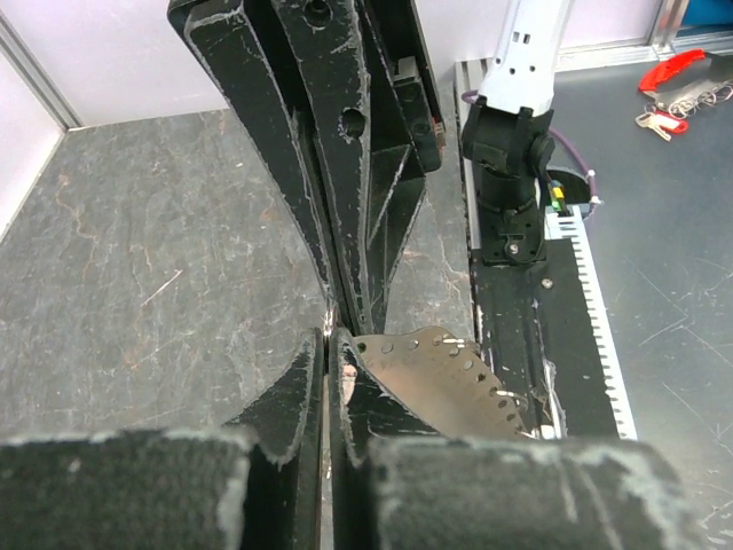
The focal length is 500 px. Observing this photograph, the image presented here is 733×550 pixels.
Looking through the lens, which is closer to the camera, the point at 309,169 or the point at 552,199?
the point at 309,169

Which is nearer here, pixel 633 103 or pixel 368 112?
pixel 368 112

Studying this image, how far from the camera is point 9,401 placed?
561 millimetres

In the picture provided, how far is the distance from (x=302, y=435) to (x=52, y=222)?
825 mm

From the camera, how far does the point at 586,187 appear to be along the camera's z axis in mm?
619

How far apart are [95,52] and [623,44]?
0.844 metres

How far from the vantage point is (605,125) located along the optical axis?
68.2 centimetres

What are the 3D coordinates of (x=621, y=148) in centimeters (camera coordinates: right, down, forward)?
(32.4, -16.2, 65.4)

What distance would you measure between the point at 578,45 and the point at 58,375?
861mm

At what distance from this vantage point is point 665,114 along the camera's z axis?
67.1 cm

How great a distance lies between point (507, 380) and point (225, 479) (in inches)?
19.61

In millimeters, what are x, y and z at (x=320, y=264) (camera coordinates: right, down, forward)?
(-16, -4, 169)

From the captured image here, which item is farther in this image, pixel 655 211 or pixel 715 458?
pixel 655 211

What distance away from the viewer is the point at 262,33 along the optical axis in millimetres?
139

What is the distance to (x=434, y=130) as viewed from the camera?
0.640ft

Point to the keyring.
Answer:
[435, 378]

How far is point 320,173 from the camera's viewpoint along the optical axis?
161mm

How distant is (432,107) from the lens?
0.189 m
